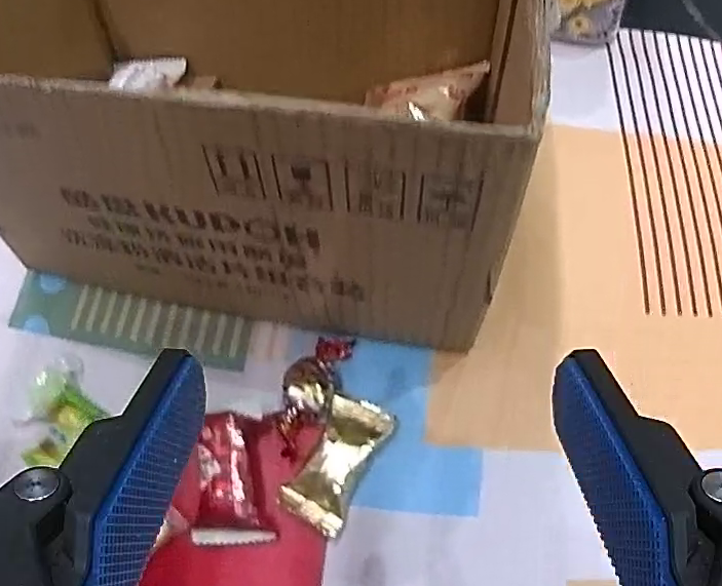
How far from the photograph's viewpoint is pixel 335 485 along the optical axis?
0.26 meters

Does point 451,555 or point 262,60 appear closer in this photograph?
point 451,555

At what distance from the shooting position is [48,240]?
0.27 m

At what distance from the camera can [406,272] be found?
223mm

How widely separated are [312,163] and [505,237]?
6.7 centimetres

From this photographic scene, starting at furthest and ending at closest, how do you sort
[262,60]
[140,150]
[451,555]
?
[262,60] > [451,555] > [140,150]

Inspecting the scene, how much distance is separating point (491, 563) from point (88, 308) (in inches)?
9.00

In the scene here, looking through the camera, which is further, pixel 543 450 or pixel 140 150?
pixel 543 450

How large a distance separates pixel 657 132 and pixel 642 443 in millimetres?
314

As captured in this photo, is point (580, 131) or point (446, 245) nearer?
point (446, 245)

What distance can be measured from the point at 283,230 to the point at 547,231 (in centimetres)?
16.5

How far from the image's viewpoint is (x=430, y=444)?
0.904 feet

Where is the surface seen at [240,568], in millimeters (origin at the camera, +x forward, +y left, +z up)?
(252, 51, -120)

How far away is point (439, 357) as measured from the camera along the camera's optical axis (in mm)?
293

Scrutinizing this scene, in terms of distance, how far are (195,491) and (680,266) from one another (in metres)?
0.27

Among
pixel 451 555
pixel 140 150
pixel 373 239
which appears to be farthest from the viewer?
pixel 451 555

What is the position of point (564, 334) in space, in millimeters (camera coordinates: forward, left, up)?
(296, -98, -22)

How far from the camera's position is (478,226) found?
19.0 cm

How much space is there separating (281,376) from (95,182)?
4.94 inches

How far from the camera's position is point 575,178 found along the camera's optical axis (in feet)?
1.10

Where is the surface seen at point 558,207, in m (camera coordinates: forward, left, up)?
(0.327, -0.106, 0.044)

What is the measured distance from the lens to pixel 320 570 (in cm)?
25.2

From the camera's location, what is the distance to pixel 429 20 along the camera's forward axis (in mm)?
291
